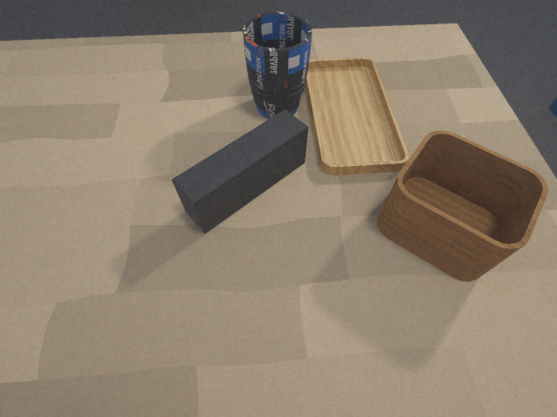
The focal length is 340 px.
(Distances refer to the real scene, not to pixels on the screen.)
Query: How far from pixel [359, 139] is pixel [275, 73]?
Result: around 10.8 cm
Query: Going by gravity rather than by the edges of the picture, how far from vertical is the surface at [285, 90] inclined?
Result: around 4 deg
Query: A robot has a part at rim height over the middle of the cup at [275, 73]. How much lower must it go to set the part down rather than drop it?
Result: around 8.1 cm
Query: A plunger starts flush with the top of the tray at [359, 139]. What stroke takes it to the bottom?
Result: around 1.0 cm
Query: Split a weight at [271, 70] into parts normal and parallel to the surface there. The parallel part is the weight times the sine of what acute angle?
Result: around 89 deg
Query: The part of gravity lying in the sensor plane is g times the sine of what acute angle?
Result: around 32 deg
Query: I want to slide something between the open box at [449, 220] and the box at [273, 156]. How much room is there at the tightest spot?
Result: around 8.6 cm
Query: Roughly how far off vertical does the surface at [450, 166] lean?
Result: around 0 deg
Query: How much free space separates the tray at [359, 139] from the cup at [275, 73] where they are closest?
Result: around 0.9 cm
